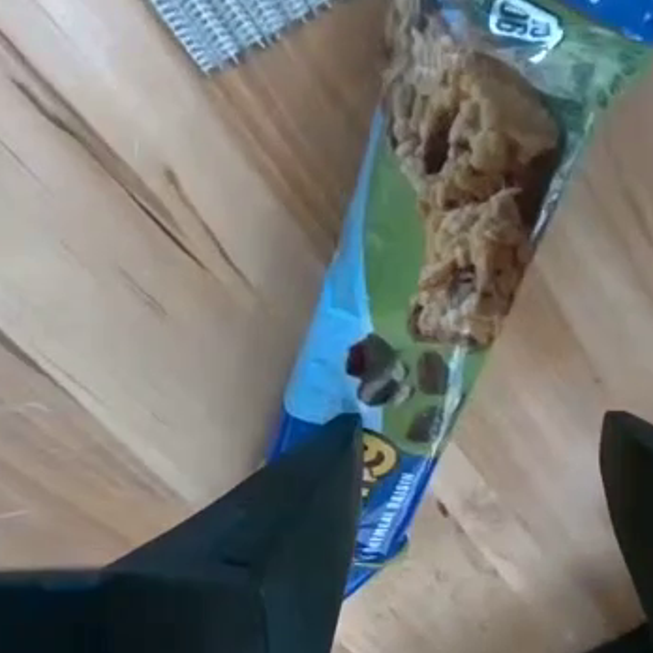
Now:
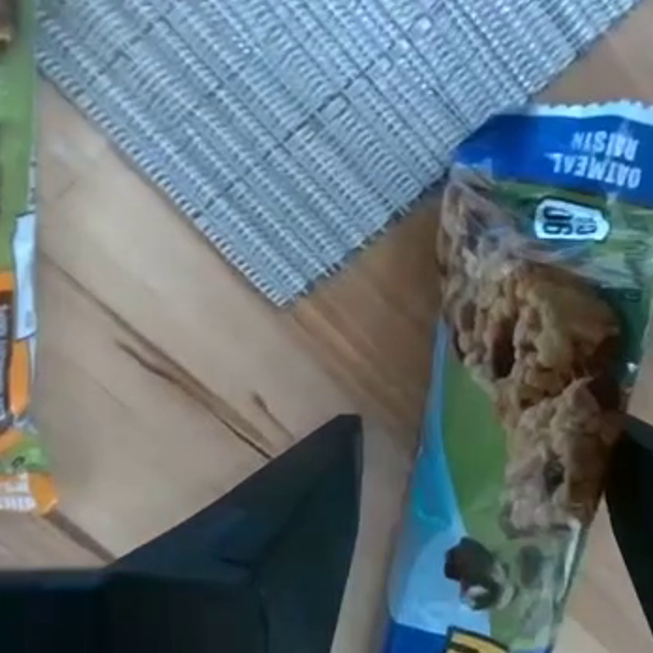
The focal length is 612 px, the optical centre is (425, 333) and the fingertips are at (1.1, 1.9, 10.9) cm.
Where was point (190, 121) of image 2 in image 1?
out of view
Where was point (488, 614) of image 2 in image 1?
[382, 410]
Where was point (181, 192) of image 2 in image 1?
out of view
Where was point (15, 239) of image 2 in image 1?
out of view
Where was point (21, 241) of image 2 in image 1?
out of view
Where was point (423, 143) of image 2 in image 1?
out of view
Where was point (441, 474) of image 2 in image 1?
[356, 270]
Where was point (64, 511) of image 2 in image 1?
out of view
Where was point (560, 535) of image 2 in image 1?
[463, 345]
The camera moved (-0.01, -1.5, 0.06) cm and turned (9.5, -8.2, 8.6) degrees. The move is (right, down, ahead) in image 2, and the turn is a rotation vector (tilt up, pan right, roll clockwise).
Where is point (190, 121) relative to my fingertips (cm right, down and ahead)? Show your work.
In image 1: out of view, so can't triangulate
Depth: about 9.2 cm
Right of the camera = (x - centre x) * depth / focal length = (190 - 425) * 9.2 / 612 = -3.5 cm
Down from the camera = (y - centre y) * depth / focal length = (121 - 333) * 9.2 / 612 = -3.2 cm
From the fingertips = (right, down, depth) - fingertips = (-3.5, -3.2, 9.2) - (1.1, 1.9, 10.9) = (-4.6, -5.1, -1.7) cm
Would the fingertips close on that exact spot? no
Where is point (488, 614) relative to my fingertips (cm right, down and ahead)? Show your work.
In image 1: (382, 410)
Lens distortion: small
Without the rotation = (382, 410) rotated by (-9.5, 8.2, -8.6) degrees = (490, 515)
Disparity in y = 515 - 614 = -99 px
Pixels from centre = 515 - 333 = 182 px
Depth = (focal length * move down - pixels from centre * move ahead) / disparity = (612 * (-1.5) - 182 * 0.06) / (-99) = (-918 - 10.92) / (-99) = -928.92 / (-99) = 9.4 cm
Right of the camera = (x - centre x) * depth / focal length = (488 - 425) * 9.4 / 612 = 1.0 cm
Down from the camera = (y - centre y) * depth / focal length = (614 - 333) * 9.4 / 612 = 4.3 cm
From the fingertips = (right, down, depth) - fingertips = (1.0, 4.3, 9.4) - (1.1, 1.9, 10.9) = (-0.1, 2.4, -1.5) cm
Would the fingertips close on that exact spot? maybe
